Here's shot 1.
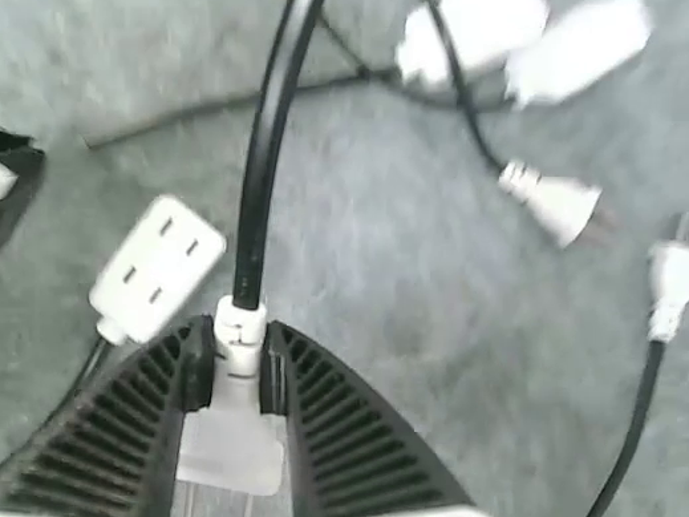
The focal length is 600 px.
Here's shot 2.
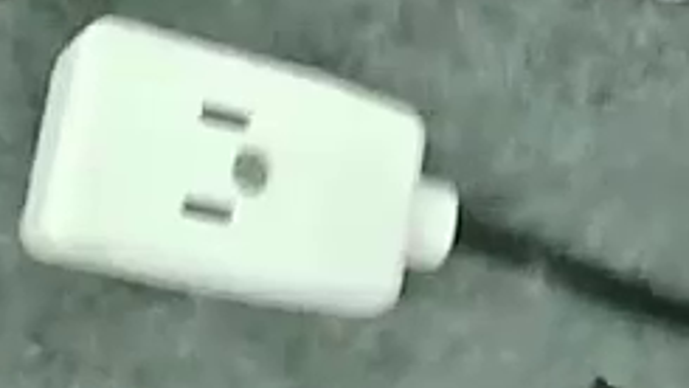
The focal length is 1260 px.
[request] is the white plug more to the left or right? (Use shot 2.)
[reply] left
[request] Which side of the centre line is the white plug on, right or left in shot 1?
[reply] left
